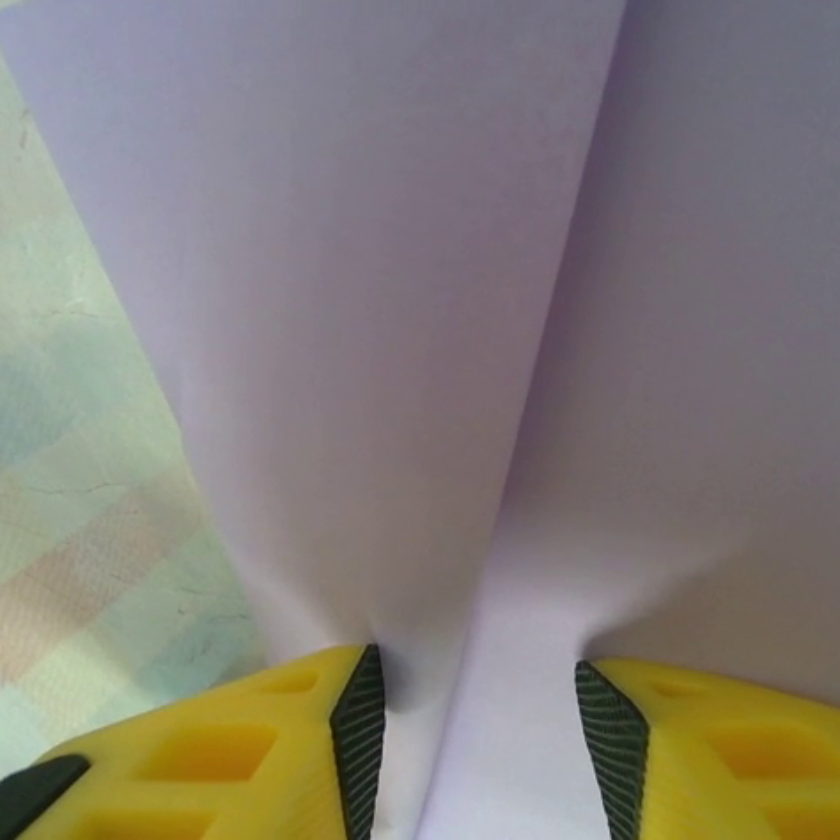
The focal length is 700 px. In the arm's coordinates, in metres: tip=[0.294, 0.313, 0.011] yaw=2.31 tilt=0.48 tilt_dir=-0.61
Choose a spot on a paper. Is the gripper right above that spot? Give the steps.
Paper: at (746, 468)
Where the gripper would land: (508, 650)
Error right in the picture ≈ 0.025 m
Error up in the picture ≈ 0.041 m
Picture right, in the arm's axes = (cos(yaw), sin(yaw)) = (cos(2.31), sin(2.31)) = (-0.674, 0.739)
Picture up, in the arm's axes = (-sin(yaw), cos(yaw)) = (-0.739, -0.674)
Move = error right · picture right + error up · picture up = 0.025 · (-0.674, 0.739) + 0.041 · (-0.739, -0.674) = (-0.047, -0.009) m
New position = tip + move = (0.294, 0.313) + (-0.047, -0.009) = (0.247, 0.304) m
Length of the move = √((-0.047)² + (-0.009)²) = 0.048 m
Lined up (within 0.02 m)? 0.048 ≥ 0.02, so no
